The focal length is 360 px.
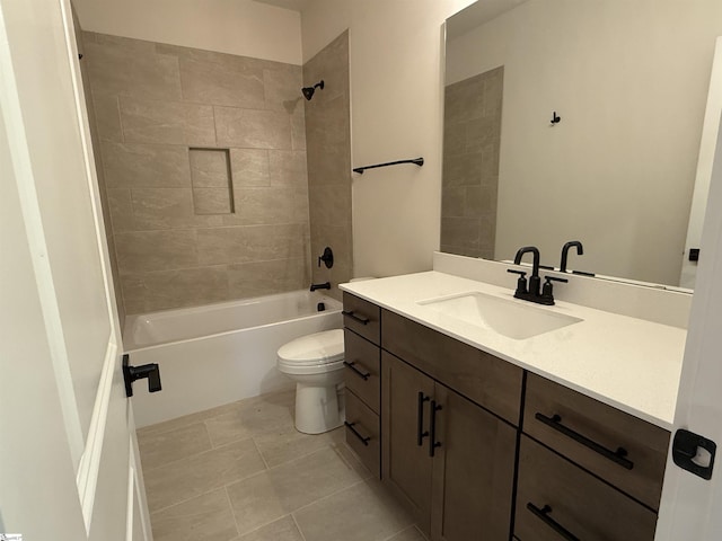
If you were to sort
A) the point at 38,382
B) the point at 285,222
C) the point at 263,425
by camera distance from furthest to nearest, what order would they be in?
1. the point at 285,222
2. the point at 263,425
3. the point at 38,382

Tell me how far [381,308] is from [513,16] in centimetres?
128

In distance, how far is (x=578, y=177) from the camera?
131 cm

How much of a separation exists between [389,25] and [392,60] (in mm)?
181

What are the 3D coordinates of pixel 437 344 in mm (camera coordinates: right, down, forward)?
(246, 239, 1178)

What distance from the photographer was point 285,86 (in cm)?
299

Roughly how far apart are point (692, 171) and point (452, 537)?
1337mm

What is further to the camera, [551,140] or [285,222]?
[285,222]

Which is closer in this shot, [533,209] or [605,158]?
[605,158]

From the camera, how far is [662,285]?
113cm

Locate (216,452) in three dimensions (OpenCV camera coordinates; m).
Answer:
(-0.76, 0.96, 1.92)

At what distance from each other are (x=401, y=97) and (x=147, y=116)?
1783 millimetres

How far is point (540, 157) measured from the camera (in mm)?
1435

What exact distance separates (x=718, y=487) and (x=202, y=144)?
306cm

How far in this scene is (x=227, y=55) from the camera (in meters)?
2.71

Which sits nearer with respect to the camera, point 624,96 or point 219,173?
point 624,96

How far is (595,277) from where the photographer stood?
4.21ft

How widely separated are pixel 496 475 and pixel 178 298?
2.57 meters

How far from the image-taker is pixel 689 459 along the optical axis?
1.49 ft

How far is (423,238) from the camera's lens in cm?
202

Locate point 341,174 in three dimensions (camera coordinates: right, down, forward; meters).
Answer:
(-0.15, -0.71, 2.69)

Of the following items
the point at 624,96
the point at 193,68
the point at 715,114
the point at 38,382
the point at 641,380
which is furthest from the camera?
the point at 193,68

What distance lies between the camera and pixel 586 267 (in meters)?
1.31
